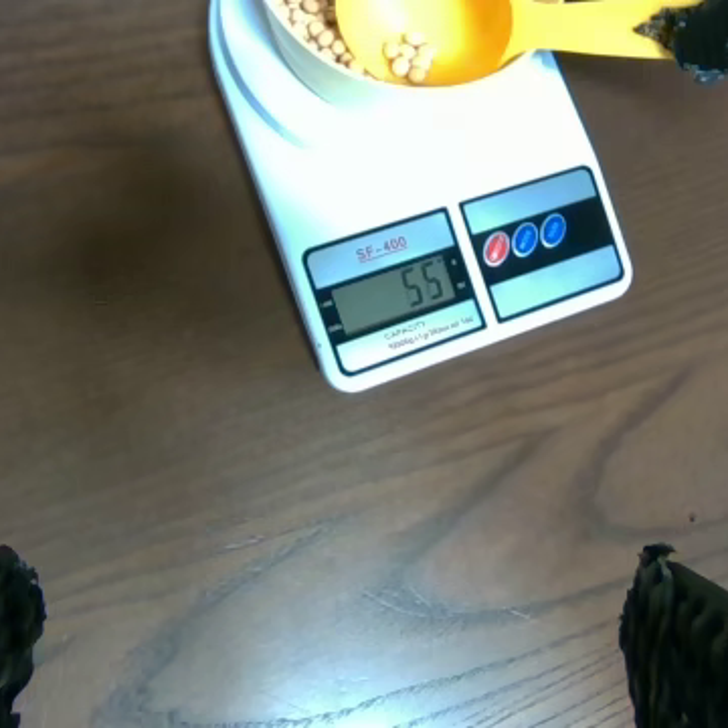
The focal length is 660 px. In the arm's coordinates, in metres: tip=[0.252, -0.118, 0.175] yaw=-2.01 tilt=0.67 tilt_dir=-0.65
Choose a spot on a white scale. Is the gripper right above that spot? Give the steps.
White scale: at (441, 211)
Going straight down, the gripper lands at: (267, 531)
Offset right in the picture: about 0.069 m
Offset up in the picture: about 0.135 m
Picture right, in the arm's axes = (cos(yaw), sin(yaw)) = (cos(-2.01), sin(-2.01)) = (-0.425, -0.905)
Picture up, in the arm's axes = (-sin(yaw), cos(yaw)) = (0.905, -0.425)
Move = offset right * picture right + offset up * picture up = 0.069 * (-0.425, -0.905) + 0.135 * (0.905, -0.425) = (0.093, -0.120) m
Target = tip + move = (0.252, -0.118) + (0.093, -0.120) = (0.345, -0.238) m
Length of the move = sqrt(0.093^2 + (-0.120)^2) = 0.152 m
Lined up (within 0.02 m)? 0.152 >= 0.02, so no
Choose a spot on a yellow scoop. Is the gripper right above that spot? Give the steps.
Yellow scoop: at (472, 41)
Going straight down, the gripper lands at: (267, 531)
Offset right in the picture: about 0.065 m
Offset up in the picture: about 0.179 m
Picture right, in the arm's axes = (cos(yaw), sin(yaw)) = (cos(-2.01), sin(-2.01)) = (-0.425, -0.905)
Picture up, in the arm's axes = (-sin(yaw), cos(yaw)) = (0.905, -0.425)
Move = offset right * picture right + offset up * picture up = 0.065 * (-0.425, -0.905) + 0.179 * (0.905, -0.425) = (0.134, -0.135) m
Target = tip + move = (0.252, -0.118) + (0.134, -0.135) = (0.386, -0.253) m
Length of the move = sqrt(0.134^2 + (-0.135)^2) = 0.190 m
Lined up (within 0.02 m)? 0.190 >= 0.02, so no
